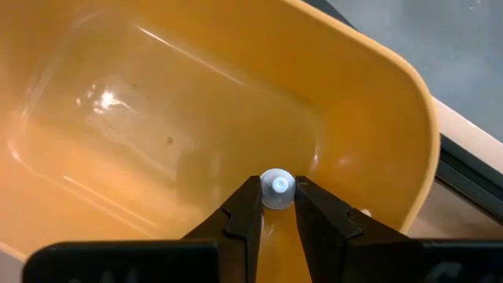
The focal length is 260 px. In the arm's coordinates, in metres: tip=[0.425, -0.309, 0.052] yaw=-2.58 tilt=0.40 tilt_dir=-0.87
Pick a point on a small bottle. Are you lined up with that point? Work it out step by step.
Small bottle: at (277, 187)
Going straight down, the gripper lands at: (280, 185)
Offset right in the image: about -0.002 m
Offset up in the image: about 0.000 m
Image right, in the arm's axes = (cos(yaw), sin(yaw)) = (cos(-2.58), sin(-2.58)) = (-0.846, -0.533)
Image up, in the arm's axes = (-sin(yaw), cos(yaw)) = (0.533, -0.846)
Move = offset right * image right + offset up * image up = -0.002 * (-0.846, -0.533) + 0.000 * (0.533, -0.846) = (0.002, 0.001) m
New position = tip + move = (0.425, -0.309) + (0.002, 0.001) = (0.427, -0.308) m
Length of the move = sqrt(0.002^2 + 0.001^2) = 0.002 m
Lined up (within 0.02 m)? 0.002 < 0.02, so yes
